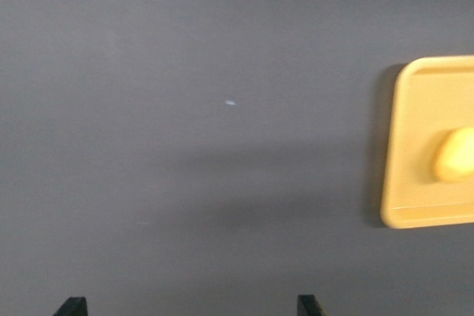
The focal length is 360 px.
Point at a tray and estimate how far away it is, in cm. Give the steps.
Location: (407, 143)
Endpoints: (444, 57), (444, 224)
Span in pixels = 224 - 57 = 167 px
True span ≈ 25.5 cm
Distance = focal length · true span / span in pixels = 360 · 25.5 / 167 = 55.0 cm
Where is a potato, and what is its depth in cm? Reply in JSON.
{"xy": [463, 154], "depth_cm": 53.3}
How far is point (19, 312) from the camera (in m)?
0.573
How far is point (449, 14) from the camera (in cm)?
50.9
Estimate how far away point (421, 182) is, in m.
0.575
